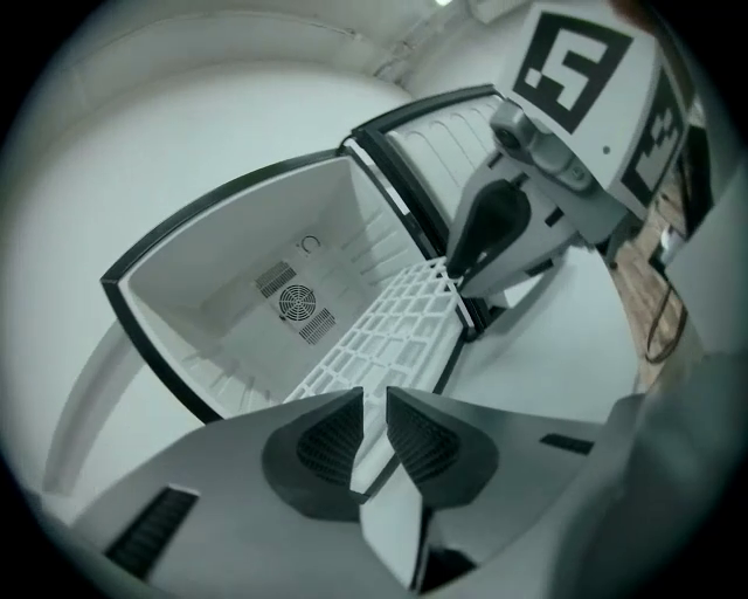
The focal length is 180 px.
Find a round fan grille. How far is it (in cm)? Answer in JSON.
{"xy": [297, 302], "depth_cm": 38.3}
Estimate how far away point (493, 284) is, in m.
0.113
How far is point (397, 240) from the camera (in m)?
0.327
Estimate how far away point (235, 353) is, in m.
0.296
